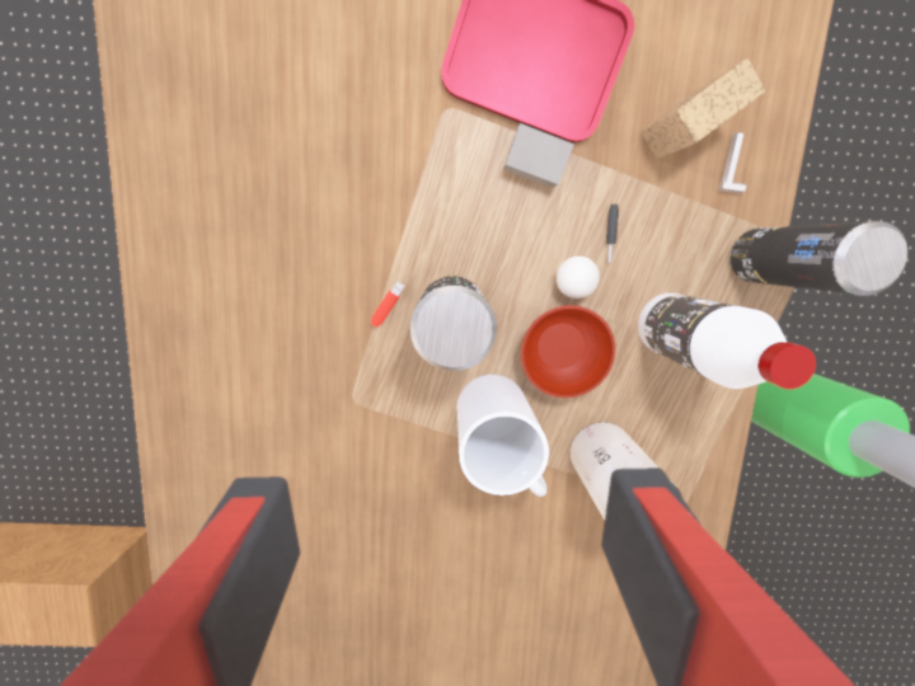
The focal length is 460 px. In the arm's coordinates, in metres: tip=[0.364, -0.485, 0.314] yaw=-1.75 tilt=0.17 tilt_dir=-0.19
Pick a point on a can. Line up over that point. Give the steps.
Can: at (453, 324)
Going straight down, the gripper lands at: (448, 317)
Error right in the image ≈ 0.004 m
Error up in the image ≈ -0.005 m
Image right, in the arm's axes = (cos(yaw), sin(yaw)) = (cos(-1.75), sin(-1.75)) = (-0.178, -0.984)
Image up, in the arm's axes = (-sin(yaw), cos(yaw)) = (0.984, -0.178)
Move = error right * image right + error up * image up = 0.004 * (-0.178, -0.984) + (-0.005) * (0.984, -0.178) = (-0.006, -0.003) m
Target = tip + move = (0.364, -0.485) + (-0.006, -0.003) = (0.358, -0.488) m
Distance to move = sqrt((-0.006)^2 + (-0.003)^2) = 0.007 m
Lined up already (within 0.02 m)? 0.007 < 0.02, so yes
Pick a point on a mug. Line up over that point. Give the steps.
Mug: at (502, 440)
Going straight down, the gripper lands at: (448, 317)
Error right in the image ≈ 0.055 m
Error up in the image ≈ -0.149 m
Image right, in the arm's axes = (cos(yaw), sin(yaw)) = (cos(-1.75), sin(-1.75)) = (-0.178, -0.984)
Image up, in the arm's axes = (-sin(yaw), cos(yaw)) = (0.984, -0.178)
Move = error right * image right + error up * image up = 0.055 * (-0.178, -0.984) + (-0.149) * (0.984, -0.178) = (-0.156, -0.028) m
Target = tip + move = (0.364, -0.485) + (-0.156, -0.028) = (0.208, -0.513) m
Distance to move = sqrt((-0.156)^2 + (-0.028)^2) = 0.158 m
Lined up already (within 0.02 m)? 0.158 >= 0.02, so no
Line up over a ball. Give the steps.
Ball: at (577, 277)
Going straight down, the gripper lands at: (448, 317)
Error right in the image ≈ 0.120 m
Error up in the image ≈ 0.023 m
Image right, in the arm's axes = (cos(yaw), sin(yaw)) = (cos(-1.75), sin(-1.75)) = (-0.178, -0.984)
Image up, in the arm's axes = (-sin(yaw), cos(yaw)) = (0.984, -0.178)
Move = error right * image right + error up * image up = 0.120 * (-0.178, -0.984) + 0.023 * (0.984, -0.178) = (0.001, -0.122) m
Target = tip + move = (0.364, -0.485) + (0.001, -0.122) = (0.365, -0.607) m
Distance to move = sqrt(0.001^2 + (-0.122)^2) = 0.122 m
Lined up already (within 0.02 m)? 0.122 >= 0.02, so no
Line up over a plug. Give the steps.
Plug: at (386, 305)
Going straight down, the gripper lands at: (448, 317)
Error right in the image ≈ -0.060 m
Error up in the image ≈ -0.004 m
Image right, in the arm's axes = (cos(yaw), sin(yaw)) = (cos(-1.75), sin(-1.75)) = (-0.178, -0.984)
Image up, in the arm's axes = (-sin(yaw), cos(yaw)) = (0.984, -0.178)
Move = error right * image right + error up * image up = -0.060 * (-0.178, -0.984) + (-0.004) * (0.984, -0.178) = (0.007, 0.060) m
Target = tip + move = (0.364, -0.485) + (0.007, 0.060) = (0.371, -0.425) m
Distance to move = sqrt(0.007^2 + 0.060^2) = 0.060 m
Lined up already (within 0.02 m)? 0.060 >= 0.02, so no
